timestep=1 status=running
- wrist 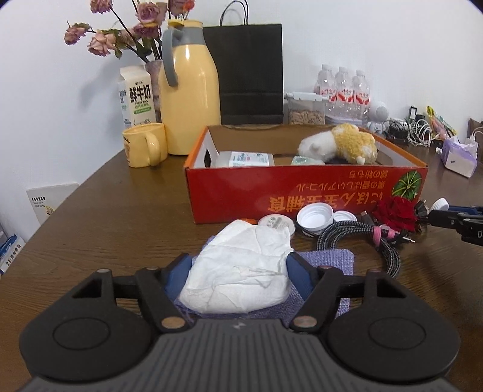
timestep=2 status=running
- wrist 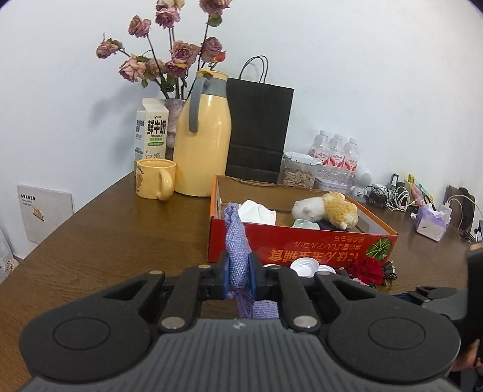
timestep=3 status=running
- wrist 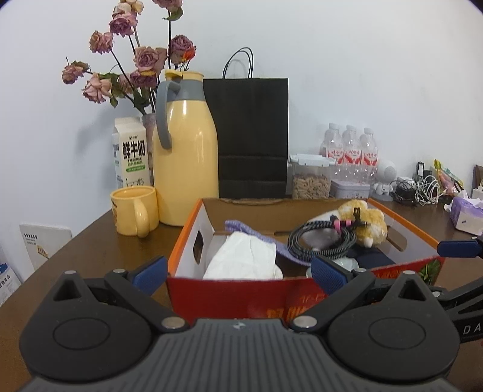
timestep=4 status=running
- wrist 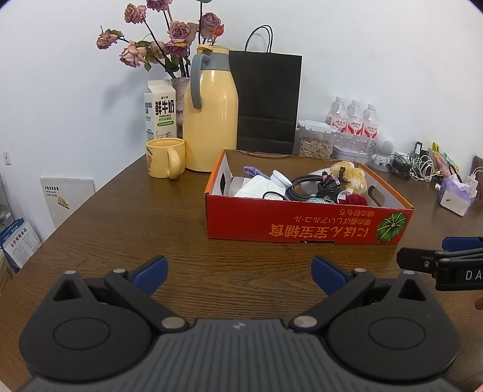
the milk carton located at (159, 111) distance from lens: 55.1 cm
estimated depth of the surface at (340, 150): 63.3 cm
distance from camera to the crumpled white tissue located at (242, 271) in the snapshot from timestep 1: 13.8 cm
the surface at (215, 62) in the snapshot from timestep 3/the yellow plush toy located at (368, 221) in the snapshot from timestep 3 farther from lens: The surface at (215, 62) in the snapshot from timestep 3
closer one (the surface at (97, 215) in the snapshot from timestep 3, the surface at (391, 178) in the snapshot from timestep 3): The surface at (391, 178) in the snapshot from timestep 3
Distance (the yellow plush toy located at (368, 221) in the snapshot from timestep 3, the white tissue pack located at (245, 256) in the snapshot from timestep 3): 17.5 cm
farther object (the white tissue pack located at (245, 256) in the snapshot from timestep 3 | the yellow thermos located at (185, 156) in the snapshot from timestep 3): The yellow thermos
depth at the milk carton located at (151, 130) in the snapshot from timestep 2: 55.3 cm
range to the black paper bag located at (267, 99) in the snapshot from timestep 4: 59.6 cm
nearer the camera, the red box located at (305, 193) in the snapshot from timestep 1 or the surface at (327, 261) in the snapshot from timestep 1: The surface at (327, 261) in the snapshot from timestep 1
